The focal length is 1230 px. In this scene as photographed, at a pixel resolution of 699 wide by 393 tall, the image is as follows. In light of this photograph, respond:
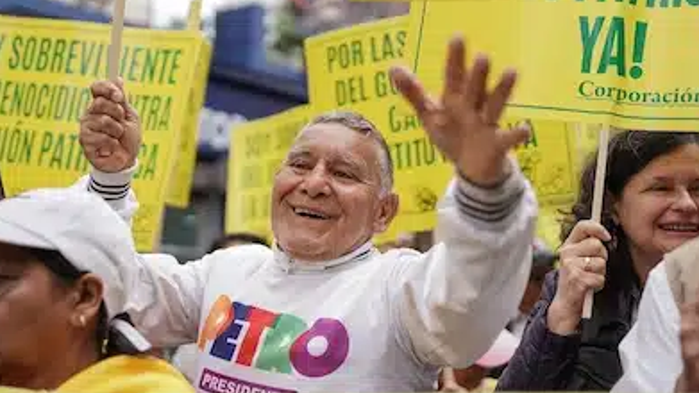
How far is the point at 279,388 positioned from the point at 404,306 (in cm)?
32

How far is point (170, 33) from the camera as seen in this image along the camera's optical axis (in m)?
5.00

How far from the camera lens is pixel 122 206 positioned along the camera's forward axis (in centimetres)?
298

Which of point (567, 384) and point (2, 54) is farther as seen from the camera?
point (2, 54)

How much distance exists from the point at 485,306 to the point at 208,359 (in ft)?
2.65

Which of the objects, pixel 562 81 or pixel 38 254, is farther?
pixel 562 81

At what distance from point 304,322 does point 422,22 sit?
59.3 inches

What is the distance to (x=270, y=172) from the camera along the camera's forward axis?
6.80 metres

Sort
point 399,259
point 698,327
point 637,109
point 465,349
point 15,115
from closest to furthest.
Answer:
1. point 698,327
2. point 465,349
3. point 399,259
4. point 637,109
5. point 15,115

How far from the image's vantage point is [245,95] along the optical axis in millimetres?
16219

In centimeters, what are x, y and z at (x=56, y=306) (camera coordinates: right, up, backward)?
(-49, -18, -203)

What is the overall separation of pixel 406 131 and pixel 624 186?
1832mm

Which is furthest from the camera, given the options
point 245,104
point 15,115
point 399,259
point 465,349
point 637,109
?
point 245,104

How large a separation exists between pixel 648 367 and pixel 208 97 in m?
14.2

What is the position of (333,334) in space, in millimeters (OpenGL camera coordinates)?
(-34, -290, -2574)

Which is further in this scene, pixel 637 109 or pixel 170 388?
pixel 637 109

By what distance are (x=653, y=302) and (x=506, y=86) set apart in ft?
1.73

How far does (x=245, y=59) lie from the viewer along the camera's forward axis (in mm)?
18336

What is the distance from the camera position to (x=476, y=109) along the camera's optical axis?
186cm

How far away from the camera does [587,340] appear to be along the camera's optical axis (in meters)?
3.02

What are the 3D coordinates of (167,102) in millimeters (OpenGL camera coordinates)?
(-729, 375, -4909)

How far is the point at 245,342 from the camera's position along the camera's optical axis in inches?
104

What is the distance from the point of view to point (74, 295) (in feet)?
6.77
